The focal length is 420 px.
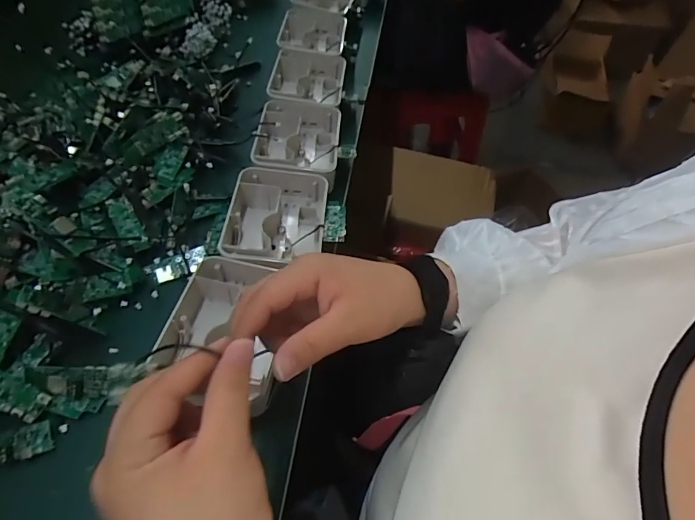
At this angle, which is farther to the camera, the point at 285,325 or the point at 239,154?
the point at 239,154

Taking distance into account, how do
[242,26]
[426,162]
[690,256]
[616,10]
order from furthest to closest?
[616,10] → [426,162] → [242,26] → [690,256]

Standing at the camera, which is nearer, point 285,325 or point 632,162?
point 285,325

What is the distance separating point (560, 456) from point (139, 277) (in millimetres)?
382

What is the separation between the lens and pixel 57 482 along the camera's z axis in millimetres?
326

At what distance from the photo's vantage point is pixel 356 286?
0.951ft

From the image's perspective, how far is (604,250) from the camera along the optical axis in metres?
0.262

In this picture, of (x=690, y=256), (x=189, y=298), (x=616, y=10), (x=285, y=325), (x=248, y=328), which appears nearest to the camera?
(x=690, y=256)

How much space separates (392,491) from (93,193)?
40.4 centimetres

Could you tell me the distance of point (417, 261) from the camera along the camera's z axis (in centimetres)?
33.0

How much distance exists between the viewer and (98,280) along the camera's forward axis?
393 millimetres

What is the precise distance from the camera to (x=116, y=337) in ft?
1.298

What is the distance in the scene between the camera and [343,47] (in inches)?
25.34

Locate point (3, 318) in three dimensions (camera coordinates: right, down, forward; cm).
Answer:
(-28.1, 4.8, 35.0)

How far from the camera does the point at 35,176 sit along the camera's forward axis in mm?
410

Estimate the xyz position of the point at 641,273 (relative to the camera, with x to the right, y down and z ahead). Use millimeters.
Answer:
(157, 7, 225)

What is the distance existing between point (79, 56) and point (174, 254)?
16.70 inches

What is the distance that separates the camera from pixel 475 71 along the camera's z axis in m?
1.032

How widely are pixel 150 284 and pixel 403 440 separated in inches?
11.03

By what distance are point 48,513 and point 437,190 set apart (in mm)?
955

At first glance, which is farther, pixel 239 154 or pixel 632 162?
pixel 632 162

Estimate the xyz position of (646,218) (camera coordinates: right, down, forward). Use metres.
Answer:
(0.174, -0.024, 0.245)

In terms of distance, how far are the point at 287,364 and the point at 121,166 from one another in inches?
12.94
